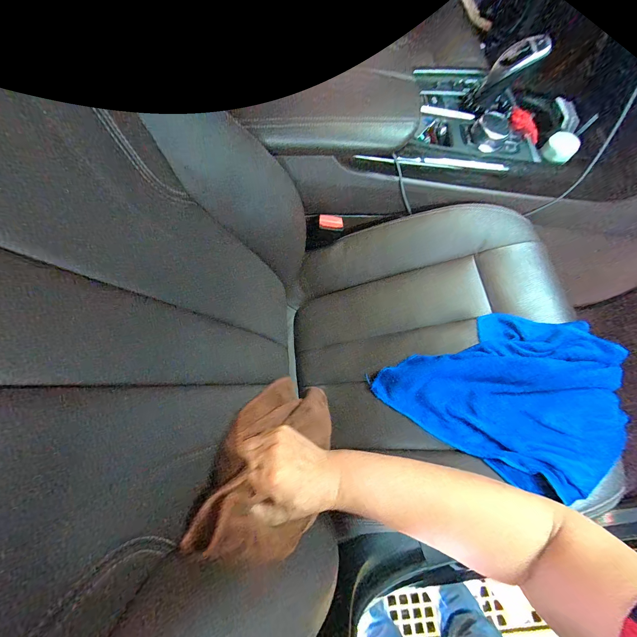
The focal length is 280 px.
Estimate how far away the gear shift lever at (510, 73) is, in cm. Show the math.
Endpoints: (473, 98), (548, 35)
True span ≈ 16.2 cm
Span in pixels = √((548 - 473)² + (98 - 35)²) = 98 px
Depth = focal length · true span / span in pixels = 280 · 16.2 / 98 = 46.3 cm
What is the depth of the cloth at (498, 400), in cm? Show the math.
Endpoints: (371, 377), (581, 509)
True span ≈ 39.4 cm
Span in pixels = √((581 - 371)² + (509 - 377)²) = 248 px
Depth = focal length · true span / span in pixels = 280 · 39.4 / 248 = 44.5 cm
